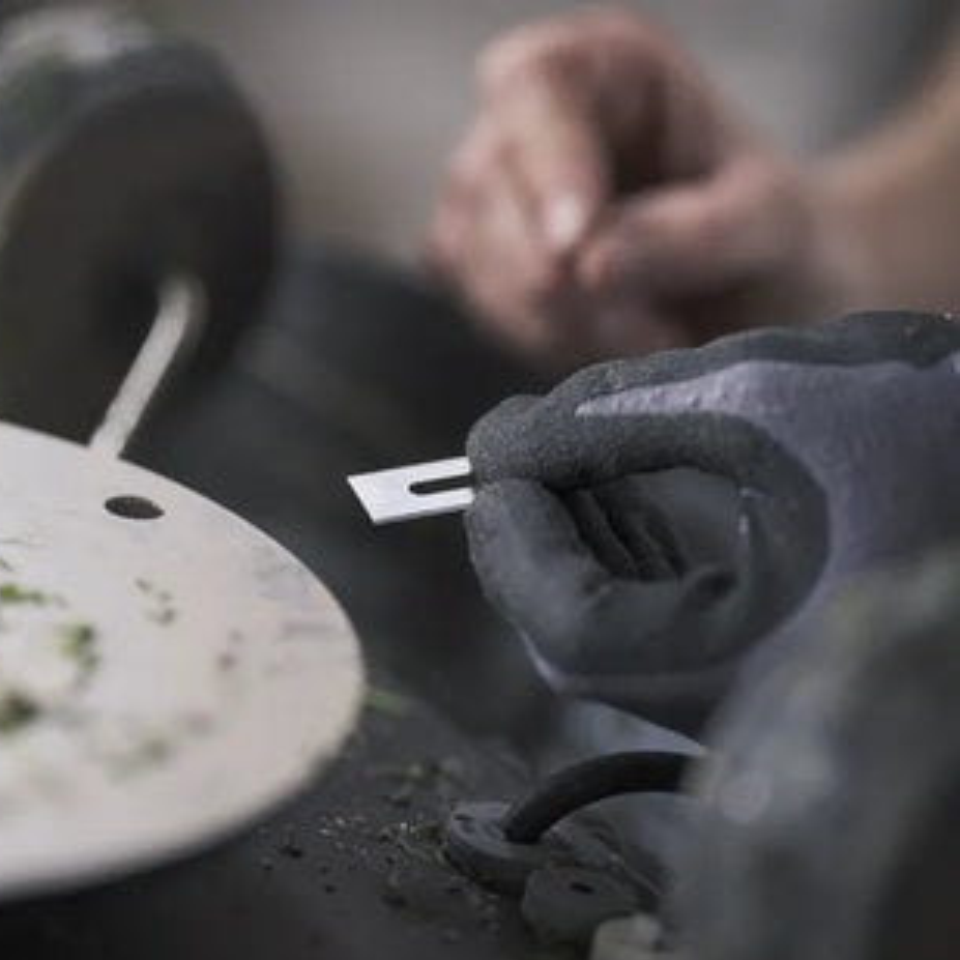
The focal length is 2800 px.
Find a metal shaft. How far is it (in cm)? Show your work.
Location: (153, 361)
Edge pixels: (104, 455), (197, 281)
Span in pixels = √((197 - 104)² + (455 - 281)²) = 197 px
Physical span ≈ 5.3 cm
Distance from the camera = focal length · physical span / span in pixels = 2800 · 5.3 / 197 = 75.3 cm
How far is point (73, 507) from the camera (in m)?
0.516
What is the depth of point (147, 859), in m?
0.413
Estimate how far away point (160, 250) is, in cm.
75.6
